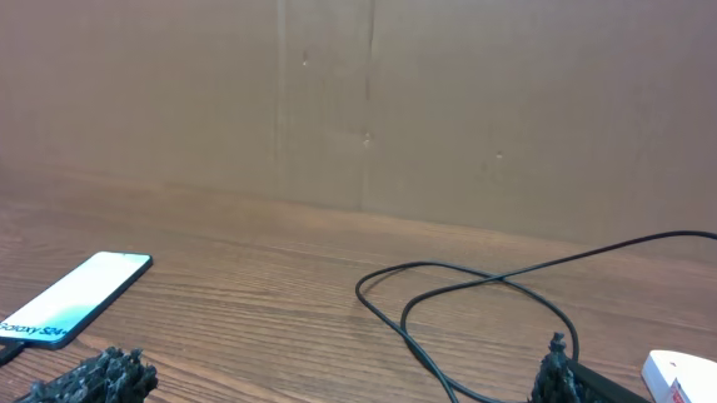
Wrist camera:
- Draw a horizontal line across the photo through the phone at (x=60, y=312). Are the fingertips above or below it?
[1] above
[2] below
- 2
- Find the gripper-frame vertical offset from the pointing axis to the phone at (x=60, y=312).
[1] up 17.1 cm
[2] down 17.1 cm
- 2
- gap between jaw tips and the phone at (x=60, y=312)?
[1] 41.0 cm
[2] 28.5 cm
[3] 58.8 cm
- 1
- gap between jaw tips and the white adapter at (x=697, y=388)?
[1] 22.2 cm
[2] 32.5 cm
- 2
